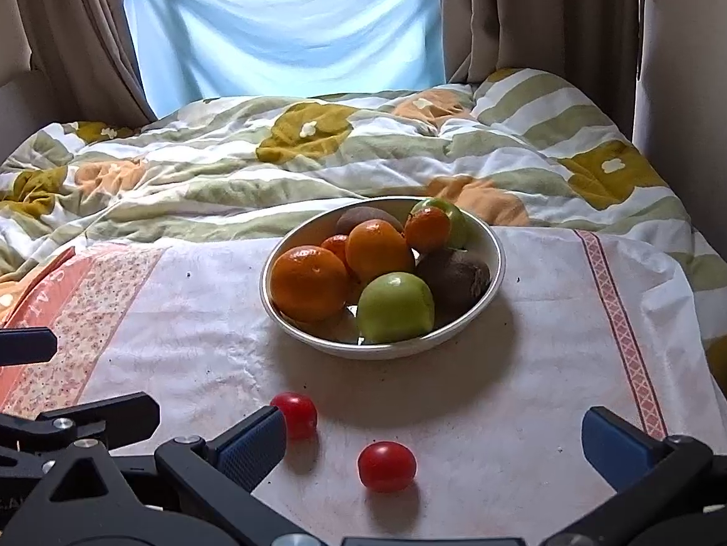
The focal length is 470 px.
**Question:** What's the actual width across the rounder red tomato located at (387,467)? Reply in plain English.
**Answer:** It measures about 3.4 cm.

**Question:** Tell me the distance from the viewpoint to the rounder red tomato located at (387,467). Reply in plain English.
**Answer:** Its depth is about 25.4 cm.

